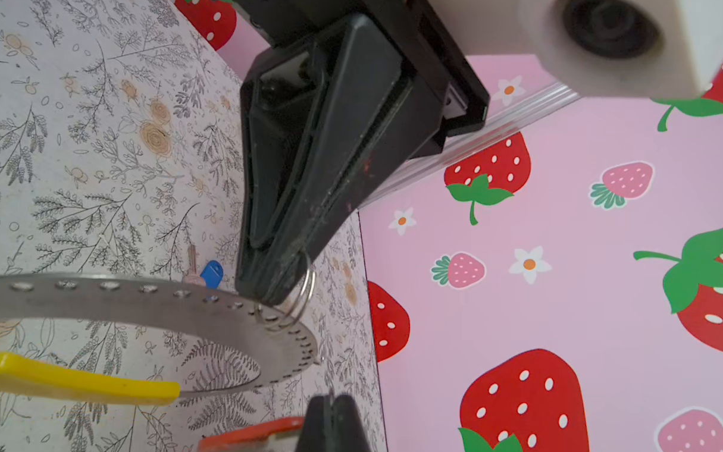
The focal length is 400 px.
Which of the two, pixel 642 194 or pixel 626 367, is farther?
pixel 642 194

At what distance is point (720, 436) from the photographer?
0.493m

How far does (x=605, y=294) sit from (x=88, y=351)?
2.099 ft

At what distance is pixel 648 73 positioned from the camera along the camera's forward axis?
8.5 cm

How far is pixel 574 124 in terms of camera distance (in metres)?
0.773

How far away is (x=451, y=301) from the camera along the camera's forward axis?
2.381ft

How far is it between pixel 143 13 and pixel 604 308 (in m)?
0.730

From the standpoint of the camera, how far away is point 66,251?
288mm

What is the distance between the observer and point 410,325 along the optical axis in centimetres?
74.1

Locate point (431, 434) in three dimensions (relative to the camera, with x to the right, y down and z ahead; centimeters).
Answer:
(10.1, 29.0, 63.6)

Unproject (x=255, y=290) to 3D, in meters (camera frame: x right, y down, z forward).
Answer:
(-0.030, 0.017, 0.113)

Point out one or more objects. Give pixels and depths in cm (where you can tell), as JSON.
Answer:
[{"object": "red-framed tag", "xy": [250, 437]}, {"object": "keyring", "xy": [108, 293]}, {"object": "blue tag", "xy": [212, 272], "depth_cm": 41.3}]

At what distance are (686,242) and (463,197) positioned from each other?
343 millimetres

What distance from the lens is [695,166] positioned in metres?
0.638

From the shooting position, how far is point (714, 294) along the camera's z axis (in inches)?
21.87

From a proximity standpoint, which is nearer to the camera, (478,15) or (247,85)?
(478,15)

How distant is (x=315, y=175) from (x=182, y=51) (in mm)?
511

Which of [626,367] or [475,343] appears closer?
[626,367]
